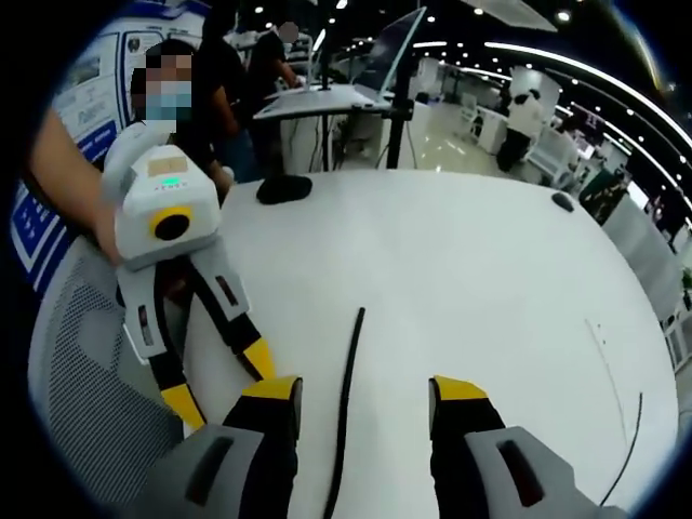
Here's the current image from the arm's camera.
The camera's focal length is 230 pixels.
the point at (283, 375) distance to camera (cm) = 18.9
distance from camera to the point at (377, 390) (cm) = 18.6
less depth (the point at (479, 94) vs the point at (187, 411)) = point at (187, 411)
depth of the point at (378, 96) (cm) = 35.5
greater camera distance (the point at (333, 92), the point at (316, 320)) = point at (333, 92)
